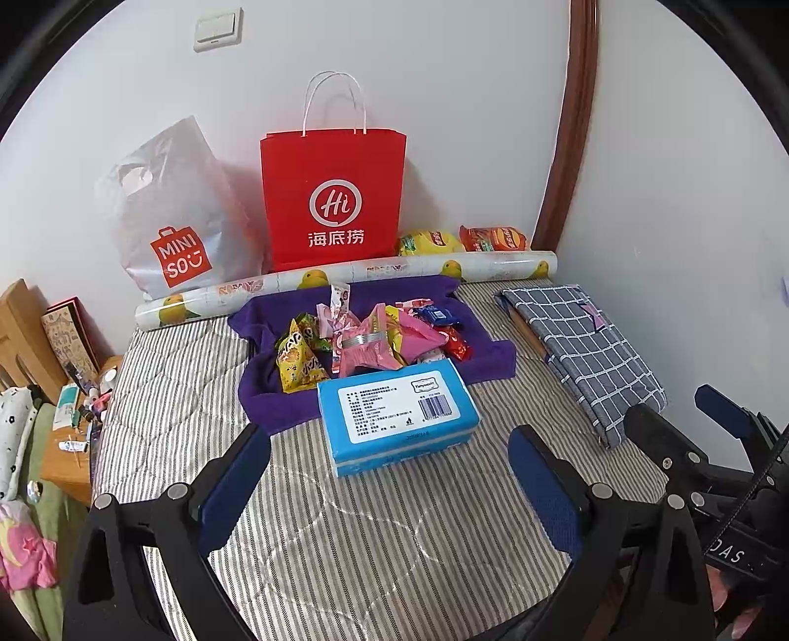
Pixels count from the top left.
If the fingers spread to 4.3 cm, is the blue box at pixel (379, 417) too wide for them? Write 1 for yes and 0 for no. 1
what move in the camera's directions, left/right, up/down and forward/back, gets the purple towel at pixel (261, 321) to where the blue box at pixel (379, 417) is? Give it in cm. Right by 18.4 cm / down by 10.4 cm / back by 14.7 cm.
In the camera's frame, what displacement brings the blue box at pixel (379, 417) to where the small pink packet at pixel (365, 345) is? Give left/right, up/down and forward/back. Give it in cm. Left by 1.6 cm / up by 6.9 cm / forward by 3.8 cm.
